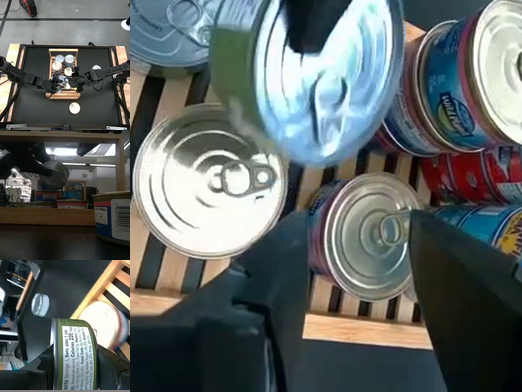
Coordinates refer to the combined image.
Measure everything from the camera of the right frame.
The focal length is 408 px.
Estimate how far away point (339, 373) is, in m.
0.314
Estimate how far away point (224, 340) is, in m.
0.045
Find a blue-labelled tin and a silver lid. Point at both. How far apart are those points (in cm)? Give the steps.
Blue-labelled tin: at (372, 233), depth ≈ 28.5 cm
Silver lid: at (316, 86), depth ≈ 16.7 cm
Gap in the image plane ≈ 9.0 cm
Depth gap = 28.5 − 16.7 = 11.8 cm
Total distance = √(gap in the image plane² + depth gap²) = √(9.0² + 11.8²) = 14.8 cm
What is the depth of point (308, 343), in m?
0.303
